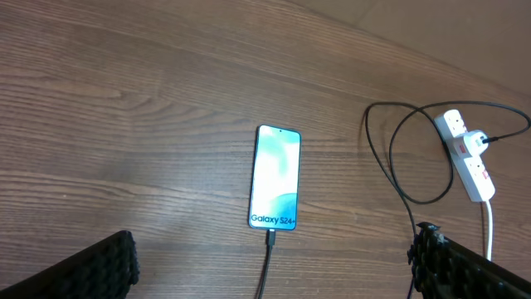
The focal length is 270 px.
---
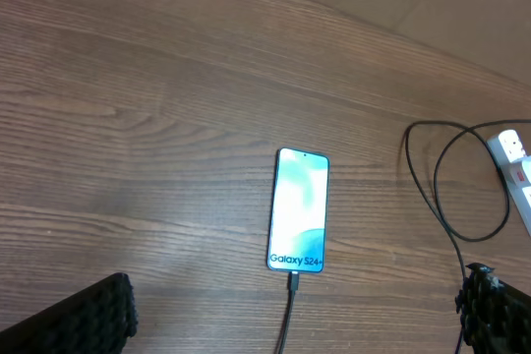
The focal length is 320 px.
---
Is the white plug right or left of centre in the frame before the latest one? Right
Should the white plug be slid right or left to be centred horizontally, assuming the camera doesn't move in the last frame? Left
